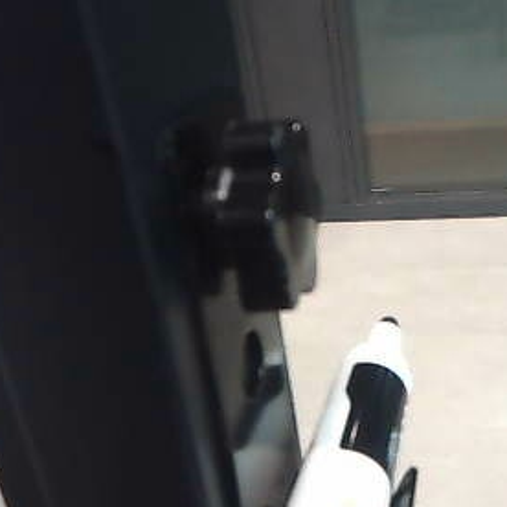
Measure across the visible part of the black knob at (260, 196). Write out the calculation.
Physical size: about 2.1 cm
Endpoints: (260, 122), (260, 309)
Size in the image = 309 - 122 = 187 px
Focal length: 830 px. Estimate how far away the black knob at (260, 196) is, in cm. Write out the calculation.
Depth = focal length * physical size / size in the image = 830 * 2.1 / 187 = 9.3 cm
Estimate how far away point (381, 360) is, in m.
0.153
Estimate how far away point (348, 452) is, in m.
0.127
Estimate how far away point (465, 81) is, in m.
2.079
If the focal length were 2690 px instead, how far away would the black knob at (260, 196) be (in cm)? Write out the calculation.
Depth = focal length * physical size / size in the image = 2690 * 2.1 / 187 = 30.2 cm
